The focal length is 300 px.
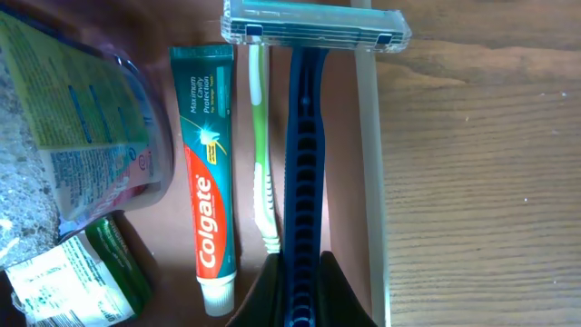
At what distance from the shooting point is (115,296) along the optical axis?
14.8 cm

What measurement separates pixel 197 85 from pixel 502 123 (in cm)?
17.9

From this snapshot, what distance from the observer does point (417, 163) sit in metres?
0.177

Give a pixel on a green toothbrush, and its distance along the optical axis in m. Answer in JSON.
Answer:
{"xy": [261, 155], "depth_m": 0.159}

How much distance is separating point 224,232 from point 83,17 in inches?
5.20

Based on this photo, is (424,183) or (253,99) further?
(424,183)

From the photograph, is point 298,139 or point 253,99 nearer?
point 298,139

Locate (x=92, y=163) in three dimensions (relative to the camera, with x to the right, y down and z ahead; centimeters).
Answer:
(-6.4, 0.0, 9.3)

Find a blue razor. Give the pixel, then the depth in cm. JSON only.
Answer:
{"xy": [304, 136], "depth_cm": 7.3}

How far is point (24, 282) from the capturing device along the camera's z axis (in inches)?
5.56

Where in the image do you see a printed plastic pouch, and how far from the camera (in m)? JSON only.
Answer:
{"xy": [78, 118], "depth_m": 0.091}

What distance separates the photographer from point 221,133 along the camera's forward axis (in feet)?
0.500

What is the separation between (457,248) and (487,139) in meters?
0.070

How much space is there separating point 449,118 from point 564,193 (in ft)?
0.295

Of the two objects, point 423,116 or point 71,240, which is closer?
point 71,240

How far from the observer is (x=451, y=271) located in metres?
0.185

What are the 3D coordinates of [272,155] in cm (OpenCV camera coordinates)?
(-1.1, -0.5, 16.4)

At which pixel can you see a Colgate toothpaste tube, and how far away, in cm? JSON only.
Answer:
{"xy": [209, 182], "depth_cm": 15.0}

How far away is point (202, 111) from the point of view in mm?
152

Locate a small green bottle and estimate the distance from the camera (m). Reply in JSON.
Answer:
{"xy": [108, 267], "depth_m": 0.150}

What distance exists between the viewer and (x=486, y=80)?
0.173 meters

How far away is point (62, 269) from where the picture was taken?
5.55 inches
